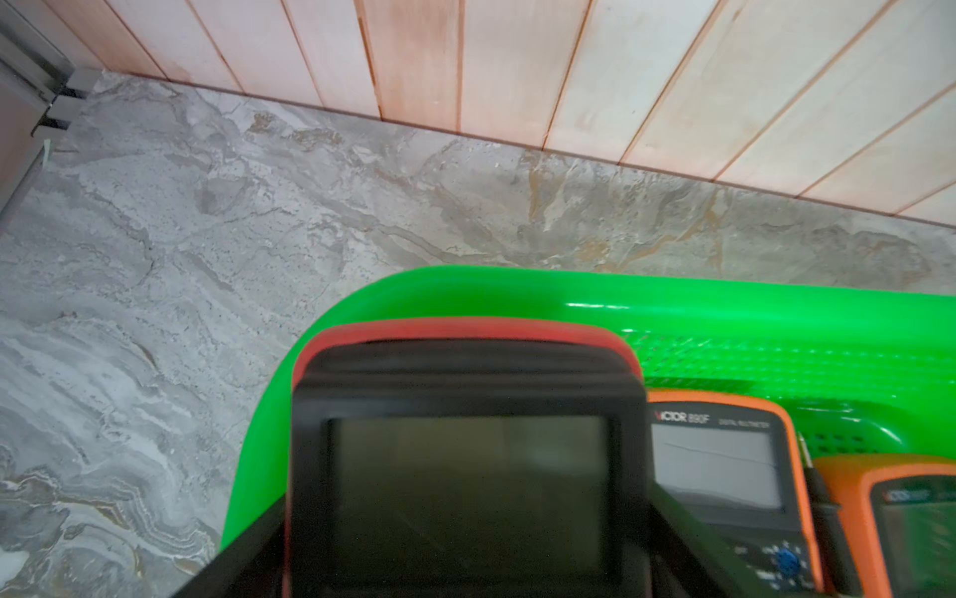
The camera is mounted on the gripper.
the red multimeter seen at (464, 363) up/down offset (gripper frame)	49 mm up.
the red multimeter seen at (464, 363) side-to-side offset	1 mm to the left.
